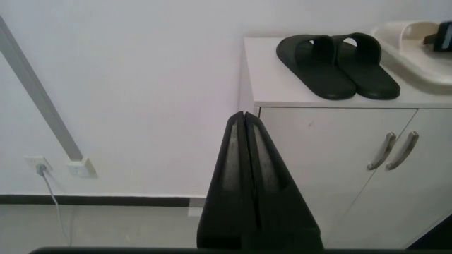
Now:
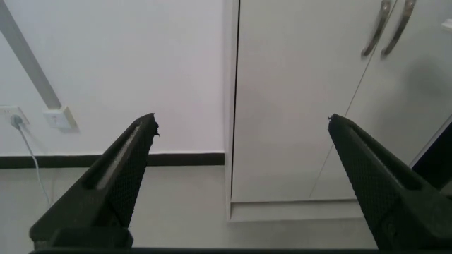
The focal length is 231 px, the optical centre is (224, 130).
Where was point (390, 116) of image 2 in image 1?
[392, 206]
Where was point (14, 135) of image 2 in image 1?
[37, 179]
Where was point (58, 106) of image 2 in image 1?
[80, 158]
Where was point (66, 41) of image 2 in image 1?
[90, 109]
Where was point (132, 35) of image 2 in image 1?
[152, 106]
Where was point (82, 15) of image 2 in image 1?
[106, 90]
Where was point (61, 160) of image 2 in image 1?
[79, 199]
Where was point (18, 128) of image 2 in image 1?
[42, 174]
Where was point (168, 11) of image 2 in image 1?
[187, 88]
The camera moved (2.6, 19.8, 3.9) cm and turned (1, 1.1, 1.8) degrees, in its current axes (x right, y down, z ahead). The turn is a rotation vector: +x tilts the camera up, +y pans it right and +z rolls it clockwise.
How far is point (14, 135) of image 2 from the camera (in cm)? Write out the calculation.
Match in image 1: (37, 179)
Lens distortion: small
Without the rotation = (37, 179) rotated by (-1, -1.1, -1.8) degrees = (30, 190)
Parallax in y = 190 - 135 = 55 px
Pixels from centre = 190 - 130 = 60 px
Depth = (focal length * move down - pixels from centre * move ahead) / parallax = (231 * 19.8 - 60 * 3.9) / 55 = (4573.8 - 234) / 55 = 4339.8 / 55 = 78.9 cm
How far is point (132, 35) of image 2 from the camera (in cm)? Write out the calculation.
Match in image 1: (152, 106)
Lens distortion: small
Without the rotation = (152, 106) rotated by (-1, -1.1, -1.8) degrees = (147, 112)
Parallax in y = 112 - 35 = 77 px
Pixels from centre = 112 - 130 = -18 px
Depth = (focal length * move down - pixels from centre * move ahead) / parallax = (231 * 19.8 - (-18) * 3.9) / 77 = (4573.8 - (-70.2)) / 77 = 4644 / 77 = 60.3 cm
